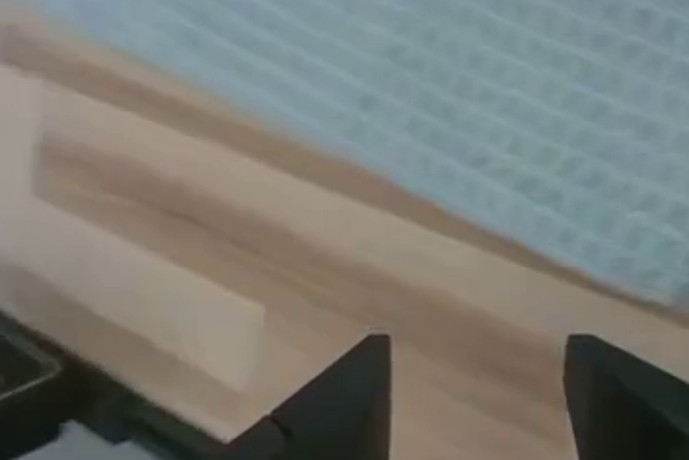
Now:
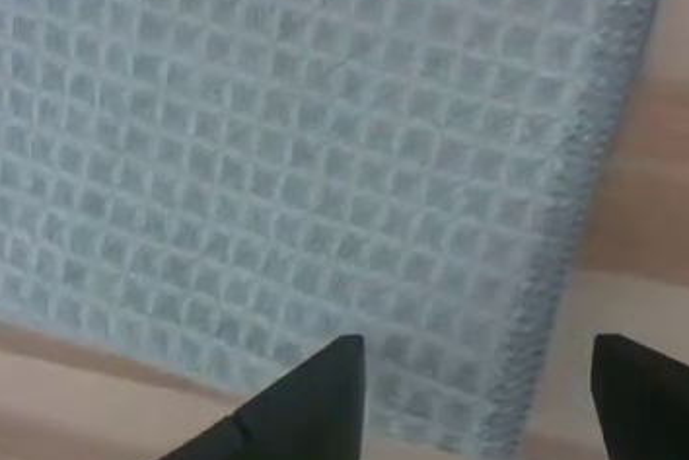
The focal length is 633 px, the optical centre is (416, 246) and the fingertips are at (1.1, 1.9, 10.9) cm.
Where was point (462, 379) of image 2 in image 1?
[674, 221]
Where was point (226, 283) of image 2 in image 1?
[488, 131]
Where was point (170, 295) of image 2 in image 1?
[441, 130]
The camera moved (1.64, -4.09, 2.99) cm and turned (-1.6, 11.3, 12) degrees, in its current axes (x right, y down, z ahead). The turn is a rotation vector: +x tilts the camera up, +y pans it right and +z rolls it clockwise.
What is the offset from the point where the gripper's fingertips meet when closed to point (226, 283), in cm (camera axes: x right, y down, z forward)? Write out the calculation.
Same point in image 1: (488, 131)
Lens distortion: small
Corrected for the turn = (488, 131) rotated by (1.6, -11.3, -12) degrees = (336, 113)
Shift in y = 113 - 283 = -170 px
Pixels from centre = 113 - 246 = -133 px
Depth = (focal length * move down - pixels from centre * move ahead) / shift = (633 * (-4.09) - (-133) * 2.99) / (-170) = (-2588.97 - (-397.67)) / (-170) = -2191.3 / (-170) = 12.9 cm
Right of the camera = (x - centre x) * depth / focal length = (226 - 416) * 12.9 / 633 = -3.9 cm
Down from the camera = (y - centre y) * depth / focal length = (283 - 246) * 12.9 / 633 = 0.8 cm
Offset = (right, down, depth) - fingertips = (-3.9, 0.8, 12.9) - (1.1, 1.9, 10.9) = (-5.0, -1.1, 2.0) cm
Between the fingers? no
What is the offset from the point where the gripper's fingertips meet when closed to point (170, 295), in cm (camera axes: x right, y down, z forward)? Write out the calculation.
Same point in image 1: (441, 130)
Lens distortion: small
Corrected for the turn = (441, 130) rotated by (1.6, -11.3, -12) degrees = (289, 120)
Shift in y = 120 - 295 = -175 px
Pixels from centre = 120 - 246 = -126 px
Depth = (focal length * move down - pixels from centre * move ahead) / shift = (633 * (-4.09) - (-126) * 2.99) / (-175) = (-2588.97 - (-376.74)) / (-175) = -2212.23 / (-175) = 12.6 cm
Right of the camera = (x - centre x) * depth / focal length = (170 - 416) * 12.6 / 633 = -4.9 cm
Down from the camera = (y - centre y) * depth / focal length = (295 - 246) * 12.6 / 633 = 1.0 cm
Offset = (right, down, depth) - fingertips = (-4.9, 1.0, 12.6) - (1.1, 1.9, 10.9) = (-6.0, -0.9, 1.7) cm
Between the fingers? no
